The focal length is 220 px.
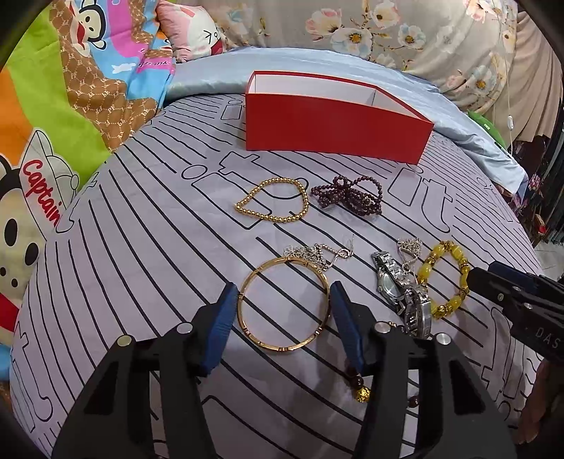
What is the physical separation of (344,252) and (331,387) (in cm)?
9.2

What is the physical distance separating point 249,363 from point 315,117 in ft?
0.712

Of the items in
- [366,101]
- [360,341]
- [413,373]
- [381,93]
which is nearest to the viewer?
[360,341]

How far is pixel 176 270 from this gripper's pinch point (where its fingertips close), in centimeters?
7.0

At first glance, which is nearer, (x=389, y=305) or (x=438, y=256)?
(x=389, y=305)

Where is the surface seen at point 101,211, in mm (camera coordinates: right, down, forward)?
(-173, -17, 154)

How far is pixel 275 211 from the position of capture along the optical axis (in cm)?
17.1

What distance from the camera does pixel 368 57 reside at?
841 mm

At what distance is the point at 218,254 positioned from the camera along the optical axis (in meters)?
0.142

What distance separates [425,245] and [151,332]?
0.218m

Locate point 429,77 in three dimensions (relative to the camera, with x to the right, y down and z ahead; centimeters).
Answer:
(84.1, -86.6, 78.8)

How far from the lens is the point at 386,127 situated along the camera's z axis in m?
0.207

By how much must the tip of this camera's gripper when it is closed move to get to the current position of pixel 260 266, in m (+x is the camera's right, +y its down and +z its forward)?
(-0.014, -0.011, 0.009)

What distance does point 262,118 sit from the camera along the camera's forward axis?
0.651ft

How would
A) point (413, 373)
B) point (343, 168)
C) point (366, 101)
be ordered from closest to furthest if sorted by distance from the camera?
point (413, 373) → point (343, 168) → point (366, 101)

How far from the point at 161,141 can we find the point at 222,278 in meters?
0.218

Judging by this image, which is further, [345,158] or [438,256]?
[345,158]

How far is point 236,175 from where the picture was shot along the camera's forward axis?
196 mm

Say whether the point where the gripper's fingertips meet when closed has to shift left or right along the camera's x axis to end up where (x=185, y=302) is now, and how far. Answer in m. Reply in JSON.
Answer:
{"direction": "left", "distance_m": 0.059}

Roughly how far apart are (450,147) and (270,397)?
49.9cm

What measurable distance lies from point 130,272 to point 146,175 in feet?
0.373

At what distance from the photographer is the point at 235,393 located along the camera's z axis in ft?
0.285

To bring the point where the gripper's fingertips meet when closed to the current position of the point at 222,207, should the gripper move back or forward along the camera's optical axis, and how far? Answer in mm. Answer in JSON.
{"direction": "forward", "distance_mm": 38}

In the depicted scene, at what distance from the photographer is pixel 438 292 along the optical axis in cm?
13.2

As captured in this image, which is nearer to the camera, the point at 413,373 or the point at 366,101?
the point at 413,373

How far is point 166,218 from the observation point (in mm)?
156

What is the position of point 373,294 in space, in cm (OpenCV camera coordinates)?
(6.1, 4.3, 13.1)
